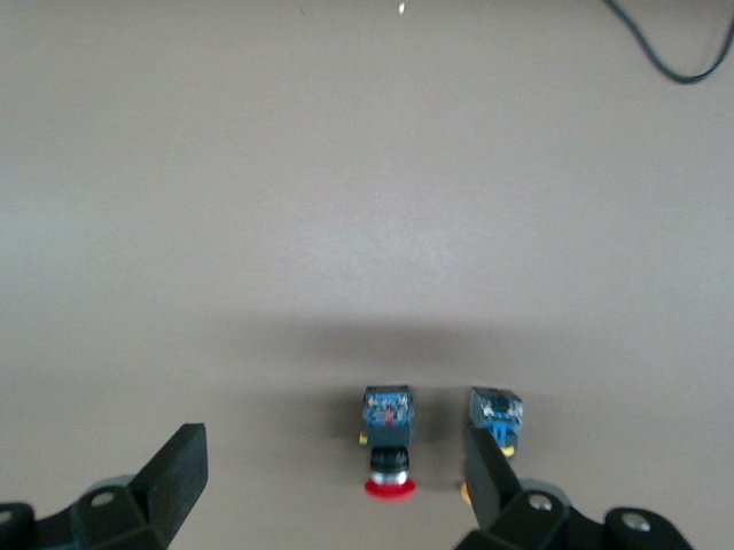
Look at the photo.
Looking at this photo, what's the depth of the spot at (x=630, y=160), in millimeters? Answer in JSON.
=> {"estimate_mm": 341}
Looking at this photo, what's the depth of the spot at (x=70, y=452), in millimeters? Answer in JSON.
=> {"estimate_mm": 361}
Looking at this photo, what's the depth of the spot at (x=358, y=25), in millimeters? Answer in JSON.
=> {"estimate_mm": 353}
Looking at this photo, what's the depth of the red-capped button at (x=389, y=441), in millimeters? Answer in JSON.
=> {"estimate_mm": 317}
